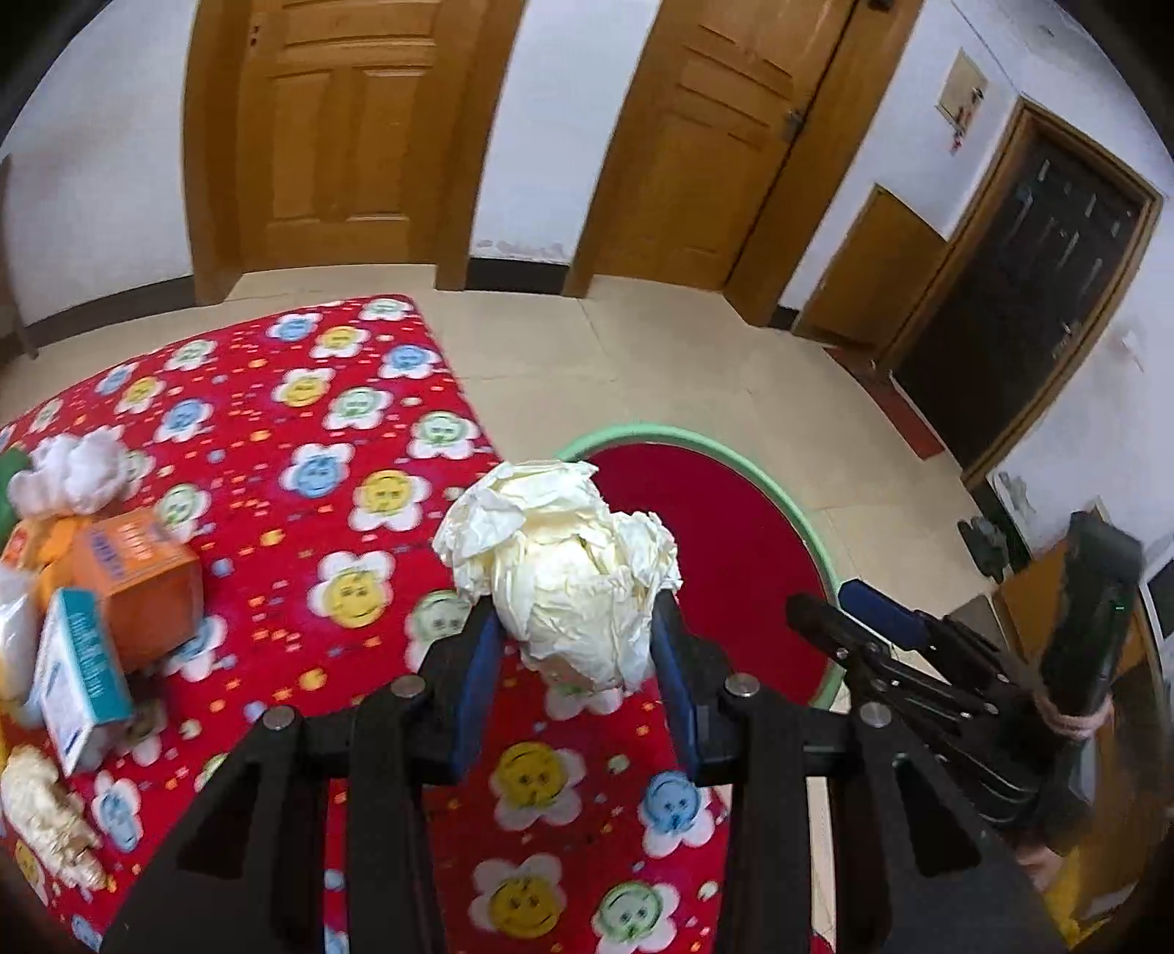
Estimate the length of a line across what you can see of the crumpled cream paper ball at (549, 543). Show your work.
Real span ≈ 6.7 cm
Opposite edges: (494, 469), (649, 675)
Apparent span = √((649 - 494)² + (675 - 469)²) = 258 px
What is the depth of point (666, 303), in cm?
170.9
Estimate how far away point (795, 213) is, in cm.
148.6
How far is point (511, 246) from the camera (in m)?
1.316
